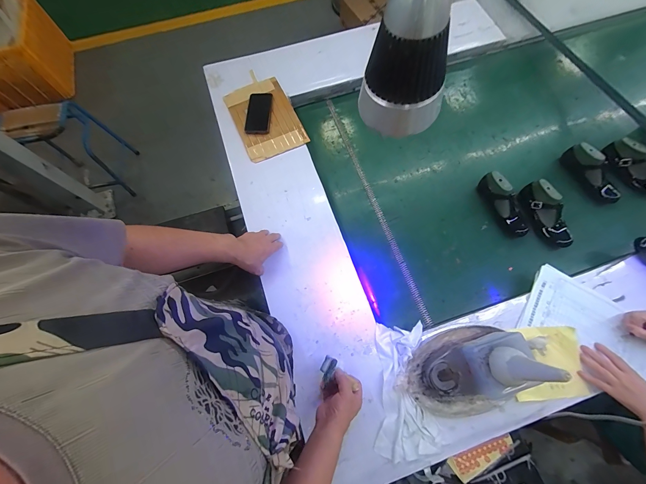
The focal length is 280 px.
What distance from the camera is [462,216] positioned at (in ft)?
2.868

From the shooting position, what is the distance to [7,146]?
4.356ft

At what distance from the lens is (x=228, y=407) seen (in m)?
0.264

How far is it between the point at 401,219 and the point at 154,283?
0.723 meters

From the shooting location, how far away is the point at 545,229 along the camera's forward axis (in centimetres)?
82.4

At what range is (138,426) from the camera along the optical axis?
179 millimetres

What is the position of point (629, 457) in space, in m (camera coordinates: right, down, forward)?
(0.800, 0.564, 0.733)

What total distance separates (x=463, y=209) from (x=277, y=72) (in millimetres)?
959

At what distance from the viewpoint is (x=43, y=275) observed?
0.700 feet

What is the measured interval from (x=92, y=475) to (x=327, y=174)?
90.3 centimetres

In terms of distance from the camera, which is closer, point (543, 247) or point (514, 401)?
point (514, 401)

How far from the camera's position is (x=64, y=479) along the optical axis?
0.455 ft

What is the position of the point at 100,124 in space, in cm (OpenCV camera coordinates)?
(-148.0, -78.4, 186.8)

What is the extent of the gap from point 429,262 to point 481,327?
0.697ft

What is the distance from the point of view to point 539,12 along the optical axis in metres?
1.081

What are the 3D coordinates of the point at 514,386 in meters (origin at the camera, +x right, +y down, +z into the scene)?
(0.372, 0.280, 0.543)

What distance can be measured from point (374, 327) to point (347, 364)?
110 mm

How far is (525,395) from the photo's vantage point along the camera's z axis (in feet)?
2.108

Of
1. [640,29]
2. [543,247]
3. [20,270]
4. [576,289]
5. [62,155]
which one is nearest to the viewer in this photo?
[20,270]

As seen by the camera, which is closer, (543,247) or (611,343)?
(611,343)

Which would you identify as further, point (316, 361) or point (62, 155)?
point (62, 155)

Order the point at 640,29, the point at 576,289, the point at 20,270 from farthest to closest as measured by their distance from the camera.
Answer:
the point at 640,29
the point at 576,289
the point at 20,270

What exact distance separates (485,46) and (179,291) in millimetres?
1371
